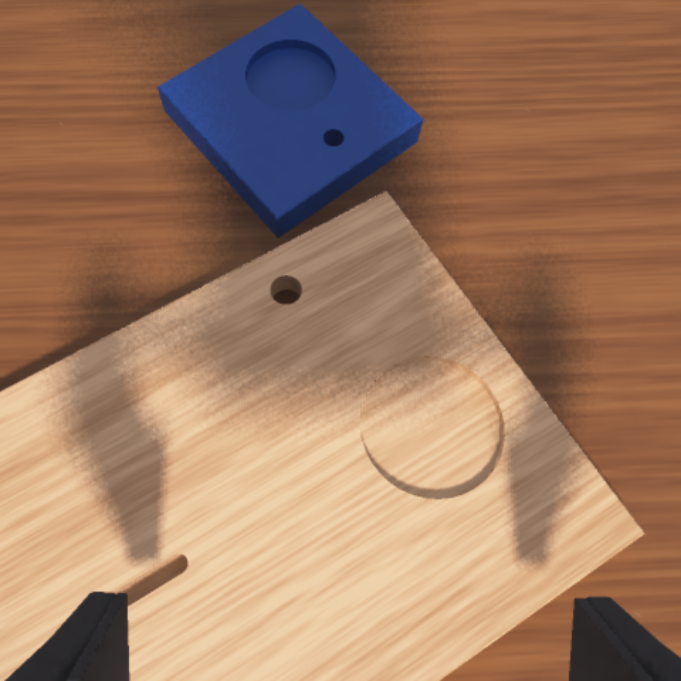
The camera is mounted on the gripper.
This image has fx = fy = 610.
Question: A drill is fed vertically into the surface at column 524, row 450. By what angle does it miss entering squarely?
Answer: 0°.

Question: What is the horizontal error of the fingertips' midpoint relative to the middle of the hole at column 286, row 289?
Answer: 98 millimeters.

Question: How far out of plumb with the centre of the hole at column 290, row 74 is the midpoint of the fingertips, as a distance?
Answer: 182 millimeters.

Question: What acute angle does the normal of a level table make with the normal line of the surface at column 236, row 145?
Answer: 0°.

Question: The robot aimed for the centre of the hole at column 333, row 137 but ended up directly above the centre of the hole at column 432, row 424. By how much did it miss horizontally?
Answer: 104 millimeters.

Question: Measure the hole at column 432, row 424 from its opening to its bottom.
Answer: 3 millimeters.

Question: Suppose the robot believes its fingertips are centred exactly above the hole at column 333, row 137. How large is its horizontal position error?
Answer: 154 millimeters.

